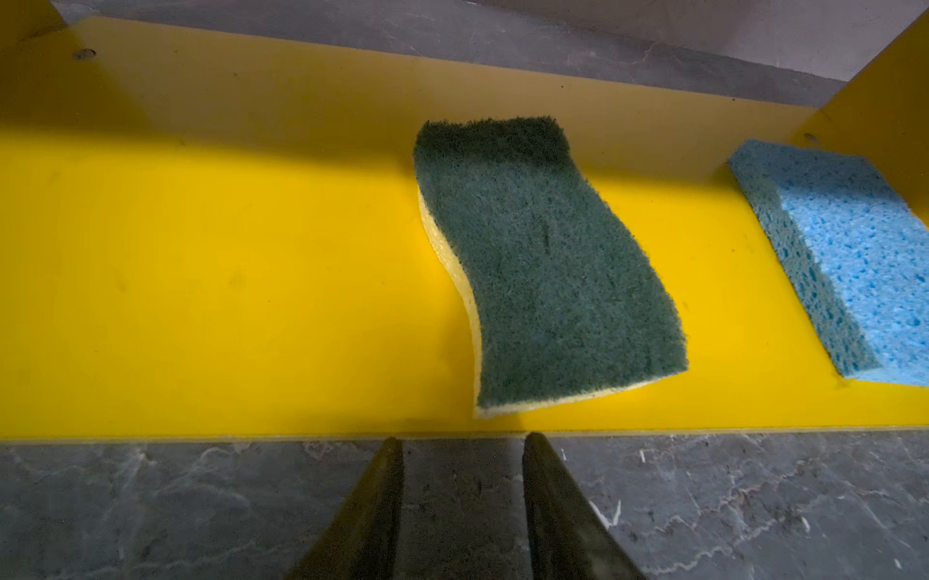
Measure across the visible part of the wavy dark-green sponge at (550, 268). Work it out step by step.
Physical size ≈ 10.9 cm
Edge pixels: (510, 118), (586, 399)
Size in the image = √((586 − 510)² + (399 − 118)²) = 291 px
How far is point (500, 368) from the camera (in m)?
0.09
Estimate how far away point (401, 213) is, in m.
0.14
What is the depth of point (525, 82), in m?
0.20
